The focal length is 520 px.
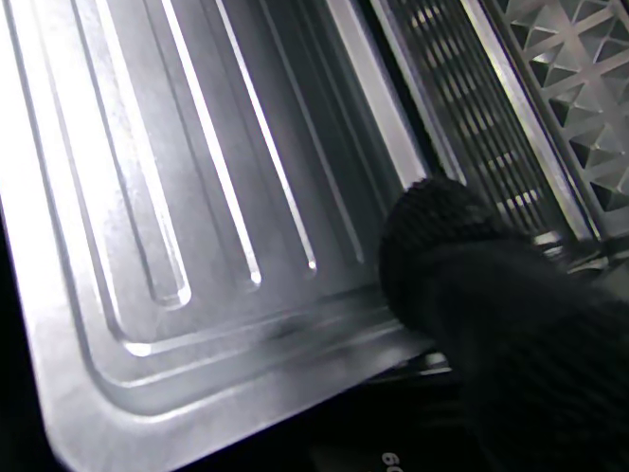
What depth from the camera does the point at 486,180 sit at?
27.4cm

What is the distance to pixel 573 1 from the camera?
9.93 inches

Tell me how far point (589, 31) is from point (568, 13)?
0.012 m

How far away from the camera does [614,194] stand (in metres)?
0.254

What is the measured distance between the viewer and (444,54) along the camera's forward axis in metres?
0.284

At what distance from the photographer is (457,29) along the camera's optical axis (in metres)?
0.279

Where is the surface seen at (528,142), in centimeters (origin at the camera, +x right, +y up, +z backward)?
(9.6, 4.3, -26.5)

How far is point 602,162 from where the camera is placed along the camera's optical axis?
25.5cm

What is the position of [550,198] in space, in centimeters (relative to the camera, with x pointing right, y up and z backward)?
(10.3, 1.7, -26.0)

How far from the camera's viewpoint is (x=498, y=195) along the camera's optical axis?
0.271 m

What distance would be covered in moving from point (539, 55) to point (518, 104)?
0.023m

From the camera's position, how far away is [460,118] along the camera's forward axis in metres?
0.281

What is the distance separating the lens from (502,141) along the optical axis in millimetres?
271

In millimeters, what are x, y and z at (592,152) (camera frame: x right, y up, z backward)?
(118, 37, -257)
